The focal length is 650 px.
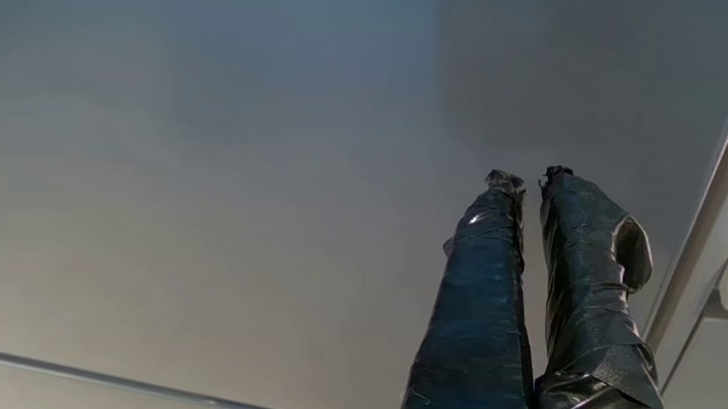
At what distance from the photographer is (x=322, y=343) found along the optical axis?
329 mm

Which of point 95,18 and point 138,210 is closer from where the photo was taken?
point 95,18

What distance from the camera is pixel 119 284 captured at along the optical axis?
33.6cm

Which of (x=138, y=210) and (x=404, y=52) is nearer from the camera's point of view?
(x=404, y=52)

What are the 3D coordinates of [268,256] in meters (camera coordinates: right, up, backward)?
(-0.039, -0.023, -0.282)

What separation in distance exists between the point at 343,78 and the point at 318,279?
0.111 meters

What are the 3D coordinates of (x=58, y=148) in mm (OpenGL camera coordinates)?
(-113, 20, -265)

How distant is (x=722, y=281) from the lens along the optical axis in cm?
38.5

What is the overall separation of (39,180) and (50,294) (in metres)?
0.106

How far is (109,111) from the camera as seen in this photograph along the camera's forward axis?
0.789ft

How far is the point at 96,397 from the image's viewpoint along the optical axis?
0.474 m

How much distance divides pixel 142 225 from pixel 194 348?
0.108 m

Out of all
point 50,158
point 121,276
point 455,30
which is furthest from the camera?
point 121,276

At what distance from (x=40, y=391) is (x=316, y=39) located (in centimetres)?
41.5

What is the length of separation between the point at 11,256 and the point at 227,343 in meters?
0.112

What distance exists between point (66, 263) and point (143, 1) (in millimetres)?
179

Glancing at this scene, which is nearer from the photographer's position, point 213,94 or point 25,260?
point 213,94

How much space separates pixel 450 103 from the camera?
196 mm

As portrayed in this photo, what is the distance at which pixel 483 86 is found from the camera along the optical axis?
0.620ft

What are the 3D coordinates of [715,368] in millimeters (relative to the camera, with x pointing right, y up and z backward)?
(273, -127, -464)

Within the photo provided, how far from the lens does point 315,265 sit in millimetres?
278

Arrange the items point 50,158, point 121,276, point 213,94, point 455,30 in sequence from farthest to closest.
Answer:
point 121,276 > point 50,158 > point 213,94 > point 455,30

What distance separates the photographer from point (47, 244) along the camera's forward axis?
1.067 ft
